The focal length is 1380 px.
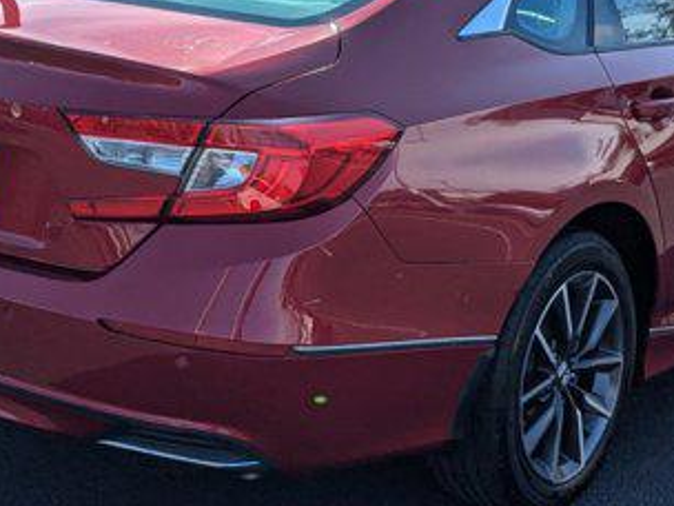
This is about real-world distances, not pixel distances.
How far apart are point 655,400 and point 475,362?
1.46 m

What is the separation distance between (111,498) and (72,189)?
1087 millimetres

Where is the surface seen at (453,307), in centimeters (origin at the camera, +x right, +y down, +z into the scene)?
(25, 12, 302)

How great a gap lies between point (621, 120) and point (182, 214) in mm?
1302

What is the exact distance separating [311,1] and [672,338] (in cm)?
149

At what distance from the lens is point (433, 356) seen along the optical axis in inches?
118

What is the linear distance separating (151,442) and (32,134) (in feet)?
2.21

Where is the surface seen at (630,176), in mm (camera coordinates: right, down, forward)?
(750, -195, 3498)

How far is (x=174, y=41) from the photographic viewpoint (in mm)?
2945

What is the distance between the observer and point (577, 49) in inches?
136

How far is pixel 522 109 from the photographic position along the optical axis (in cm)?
318

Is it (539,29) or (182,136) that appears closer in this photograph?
(182,136)

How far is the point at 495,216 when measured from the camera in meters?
3.08

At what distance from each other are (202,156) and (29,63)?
1.53 ft

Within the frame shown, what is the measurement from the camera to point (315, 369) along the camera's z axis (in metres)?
2.79

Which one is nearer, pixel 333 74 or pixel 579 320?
pixel 333 74

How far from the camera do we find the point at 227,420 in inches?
109

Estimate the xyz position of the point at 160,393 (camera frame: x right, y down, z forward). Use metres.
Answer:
(-0.35, 0.28, 2.76)

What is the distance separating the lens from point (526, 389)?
11.1 ft

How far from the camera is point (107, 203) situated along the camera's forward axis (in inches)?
109

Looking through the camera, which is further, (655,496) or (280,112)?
(655,496)
